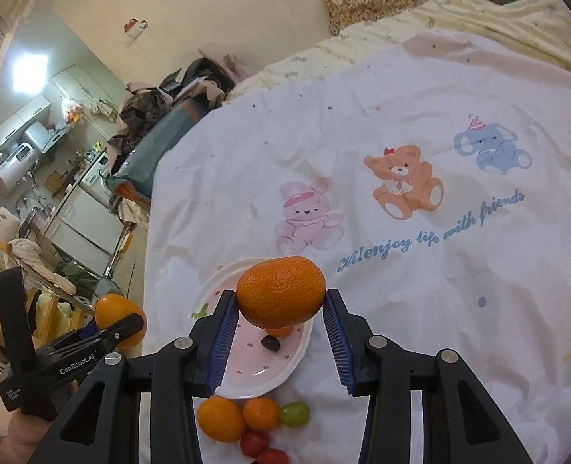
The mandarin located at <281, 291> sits 11 cm from the camera.
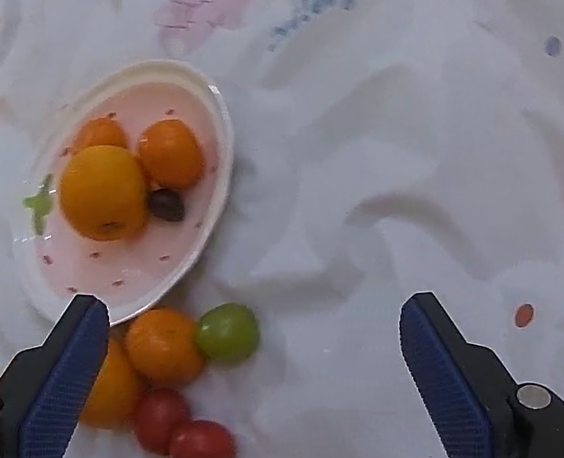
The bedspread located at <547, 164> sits 20 cm from the camera.
